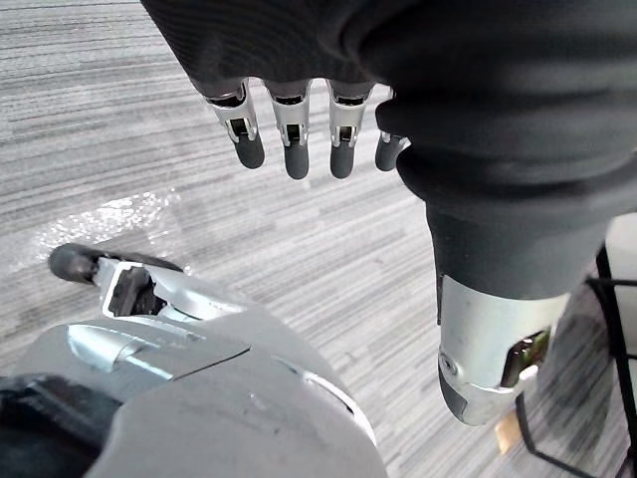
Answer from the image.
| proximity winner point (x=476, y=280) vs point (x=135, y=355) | Point (x=476, y=280). |
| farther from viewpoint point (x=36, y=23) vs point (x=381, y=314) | Point (x=381, y=314). |
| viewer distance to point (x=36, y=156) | 441mm. |
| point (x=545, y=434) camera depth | 1088mm. |
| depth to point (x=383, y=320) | 754mm. |
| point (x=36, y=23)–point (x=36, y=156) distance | 200mm. |
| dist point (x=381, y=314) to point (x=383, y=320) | 17mm. |
